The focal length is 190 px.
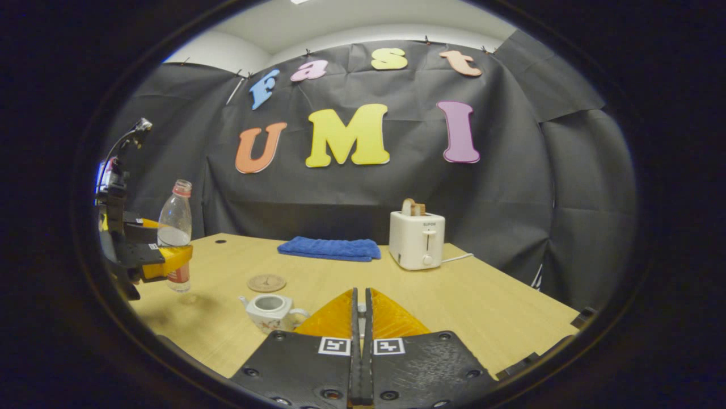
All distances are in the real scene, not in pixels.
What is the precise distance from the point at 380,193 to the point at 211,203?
100.6cm

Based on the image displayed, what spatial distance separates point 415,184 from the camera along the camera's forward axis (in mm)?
677

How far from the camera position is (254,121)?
819 mm

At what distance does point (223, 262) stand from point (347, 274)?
0.41 meters

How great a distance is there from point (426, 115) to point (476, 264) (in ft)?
2.21

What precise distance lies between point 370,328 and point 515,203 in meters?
0.76

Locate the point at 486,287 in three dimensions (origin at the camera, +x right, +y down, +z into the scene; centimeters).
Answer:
(27.6, 20.3, 31.1)

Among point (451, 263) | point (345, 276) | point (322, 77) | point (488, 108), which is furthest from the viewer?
point (322, 77)

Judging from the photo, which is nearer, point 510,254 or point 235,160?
point 510,254

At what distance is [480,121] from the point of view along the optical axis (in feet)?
1.85

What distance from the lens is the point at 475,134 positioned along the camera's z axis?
578mm

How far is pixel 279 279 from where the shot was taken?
1.242ft

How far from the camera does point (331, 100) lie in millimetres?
738

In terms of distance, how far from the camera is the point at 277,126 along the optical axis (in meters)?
0.80

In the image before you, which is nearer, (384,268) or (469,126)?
(384,268)

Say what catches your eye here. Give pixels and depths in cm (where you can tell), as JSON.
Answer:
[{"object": "wooden table", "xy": [481, 307], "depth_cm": 23.8}, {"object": "blue cloth", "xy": [330, 248], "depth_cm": 64.7}, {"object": "white teapot", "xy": [271, 310], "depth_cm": 16.9}, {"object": "round coaster", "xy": [267, 283], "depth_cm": 34.9}, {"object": "bottle", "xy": [174, 233]}, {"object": "white toaster", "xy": [417, 240], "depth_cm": 45.8}]

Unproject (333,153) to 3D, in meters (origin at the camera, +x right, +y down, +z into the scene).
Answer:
(-0.139, -0.274, 0.740)

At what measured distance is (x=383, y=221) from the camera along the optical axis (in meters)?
0.72
